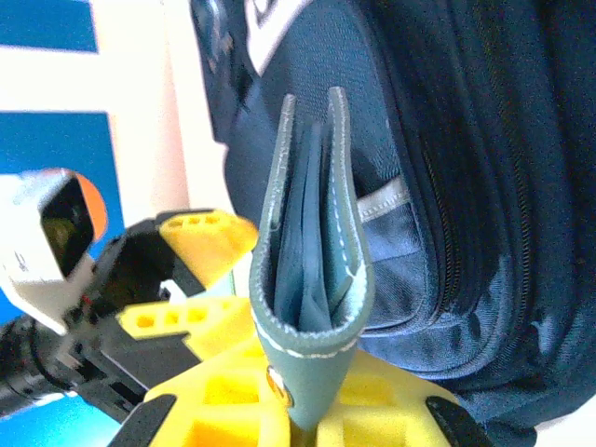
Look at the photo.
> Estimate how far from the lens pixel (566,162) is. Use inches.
~5 inches
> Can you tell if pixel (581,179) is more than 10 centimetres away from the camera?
Yep
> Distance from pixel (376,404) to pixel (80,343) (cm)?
~16 centimetres
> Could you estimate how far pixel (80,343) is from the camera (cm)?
~17 centimetres
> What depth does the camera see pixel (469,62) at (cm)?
~12 centimetres
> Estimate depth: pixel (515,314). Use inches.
~5 inches
